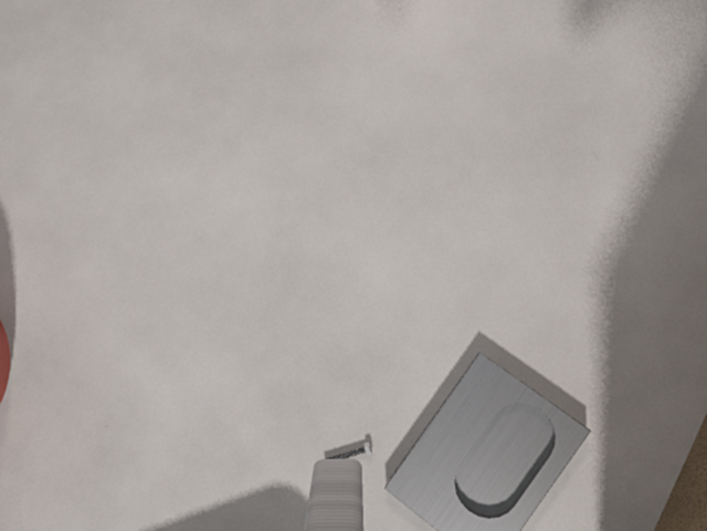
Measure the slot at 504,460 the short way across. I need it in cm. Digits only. 2.7
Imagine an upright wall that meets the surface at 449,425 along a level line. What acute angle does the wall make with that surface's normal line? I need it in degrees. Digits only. 0
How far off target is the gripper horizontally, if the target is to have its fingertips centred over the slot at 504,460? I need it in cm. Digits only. 2.3
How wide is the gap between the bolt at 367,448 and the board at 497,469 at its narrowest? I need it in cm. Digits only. 1.2
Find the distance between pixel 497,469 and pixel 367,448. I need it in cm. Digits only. 5.7
